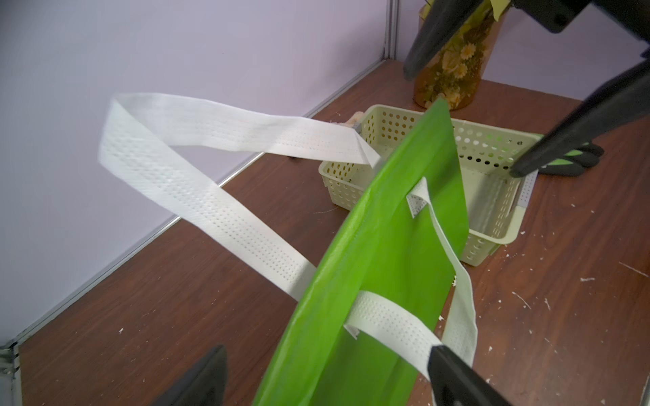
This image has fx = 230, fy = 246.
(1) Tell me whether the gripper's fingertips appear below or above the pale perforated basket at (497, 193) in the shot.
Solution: Below.
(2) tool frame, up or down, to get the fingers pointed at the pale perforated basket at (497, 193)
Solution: Down.
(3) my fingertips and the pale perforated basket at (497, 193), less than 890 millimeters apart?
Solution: Yes.
